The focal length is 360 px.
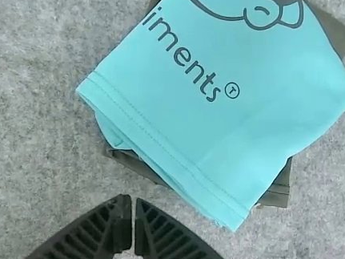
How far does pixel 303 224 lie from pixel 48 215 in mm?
221

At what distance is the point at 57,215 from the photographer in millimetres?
269

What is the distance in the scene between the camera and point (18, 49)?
0.834ft

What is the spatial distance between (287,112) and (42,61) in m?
0.180

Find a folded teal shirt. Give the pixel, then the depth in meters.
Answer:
[230, 66], 0.261 meters

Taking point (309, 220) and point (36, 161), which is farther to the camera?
point (309, 220)

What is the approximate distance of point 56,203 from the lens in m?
0.268

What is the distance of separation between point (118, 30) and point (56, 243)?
0.654 ft

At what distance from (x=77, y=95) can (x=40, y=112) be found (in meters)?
0.029

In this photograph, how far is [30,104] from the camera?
259mm

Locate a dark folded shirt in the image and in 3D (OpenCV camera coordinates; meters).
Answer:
(280,189), at (0.086, 0.048, 0.290)

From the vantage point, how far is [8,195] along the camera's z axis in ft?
0.848

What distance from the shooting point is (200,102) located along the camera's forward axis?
250 millimetres

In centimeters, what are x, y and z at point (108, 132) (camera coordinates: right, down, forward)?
(-4.3, 0.2, 23.9)

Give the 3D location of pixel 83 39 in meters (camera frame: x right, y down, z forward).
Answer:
(-0.065, -0.066, 0.265)

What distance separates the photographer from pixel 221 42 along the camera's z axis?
25.9 cm

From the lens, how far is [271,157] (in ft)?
0.828

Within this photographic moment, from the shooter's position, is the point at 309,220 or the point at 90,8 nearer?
the point at 90,8

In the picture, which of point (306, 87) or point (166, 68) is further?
point (306, 87)
